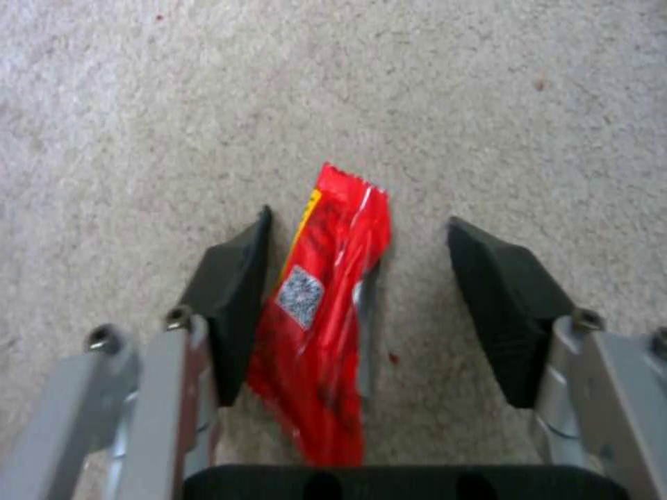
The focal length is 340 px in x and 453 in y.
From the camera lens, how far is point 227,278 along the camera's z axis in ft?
0.310

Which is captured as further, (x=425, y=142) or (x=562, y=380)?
(x=425, y=142)

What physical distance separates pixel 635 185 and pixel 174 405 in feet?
0.557

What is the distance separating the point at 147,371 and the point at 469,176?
0.394ft

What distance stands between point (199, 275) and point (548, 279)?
0.098 meters

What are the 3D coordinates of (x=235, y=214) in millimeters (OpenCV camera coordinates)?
(-38, -12, 132)

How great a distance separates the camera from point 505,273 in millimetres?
94

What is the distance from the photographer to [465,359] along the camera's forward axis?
118mm

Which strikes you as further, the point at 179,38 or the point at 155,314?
the point at 179,38

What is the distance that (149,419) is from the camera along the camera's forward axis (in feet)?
0.201

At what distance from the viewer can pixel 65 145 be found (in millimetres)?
141

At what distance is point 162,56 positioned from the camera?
0.495ft

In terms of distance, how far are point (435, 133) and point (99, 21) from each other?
0.159 m

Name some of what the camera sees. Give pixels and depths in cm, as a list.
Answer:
- red wrapper (326,312): 11.7 cm
- floor (139,103): 14.5 cm

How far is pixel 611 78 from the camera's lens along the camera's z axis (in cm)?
14.4

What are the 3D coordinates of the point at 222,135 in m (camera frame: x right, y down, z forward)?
(-0.047, -0.037, 0.140)

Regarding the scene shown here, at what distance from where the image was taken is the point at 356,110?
14.2 cm
